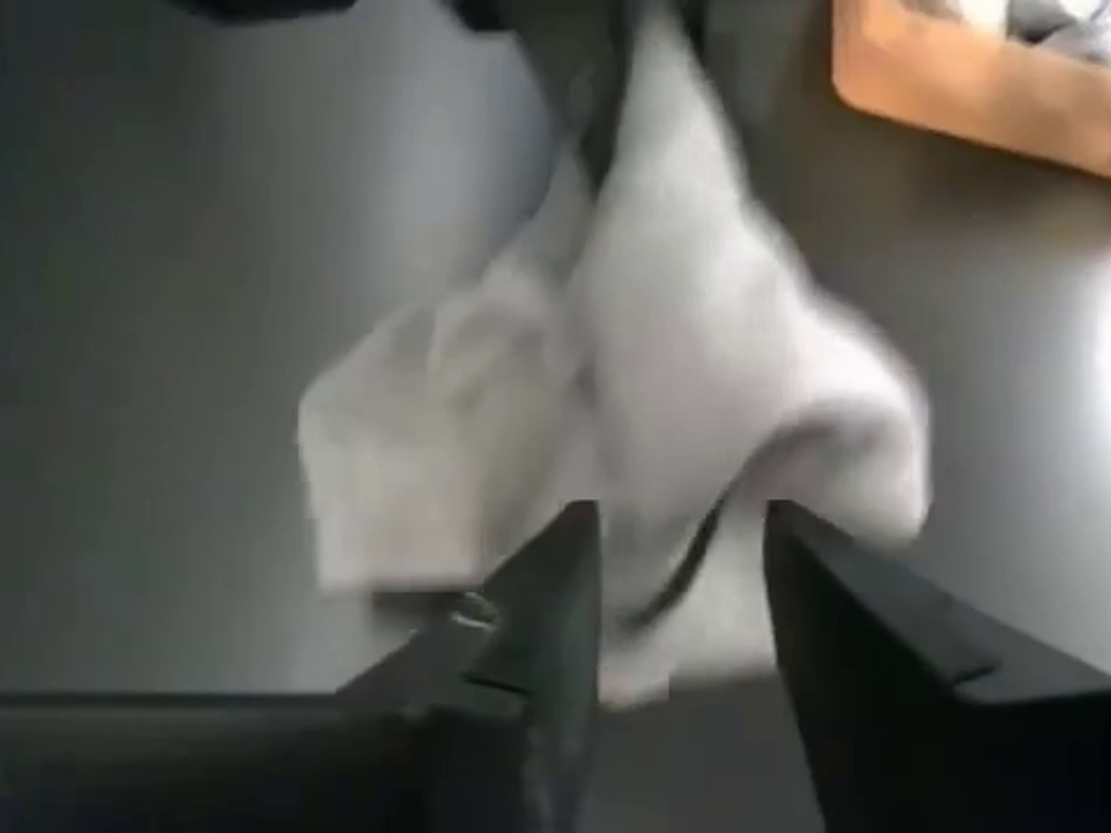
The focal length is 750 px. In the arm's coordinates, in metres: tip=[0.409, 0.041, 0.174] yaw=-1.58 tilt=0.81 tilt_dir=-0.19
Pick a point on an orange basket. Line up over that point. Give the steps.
Orange basket: pixel (933, 72)
Going straight down, the gripper lands at: (565, 672)
Error right in the picture ≈ 0.179 m
Error up in the picture ≈ 0.299 m
Picture right, in the arm's axes = (cos(yaw), sin(yaw)) = (cos(-1.58), sin(-1.58)) = (-0.009, -1.000)
Picture up, in the arm's axes = (-sin(yaw), cos(yaw)) = (1.000, -0.009)
Move = error right · picture right + error up · picture up = 0.179 · (-0.009, -1.000) + 0.299 · (1.000, -0.009) = (0.297, -0.182) m
Goal = tip + move = (0.409, 0.041) + (0.297, -0.182) = (0.706, -0.141) m
Distance to move = √(0.297² + (-0.182)²) = 0.348 m
Lined up already (within 0.02 m)? 0.348 ≥ 0.02, so no
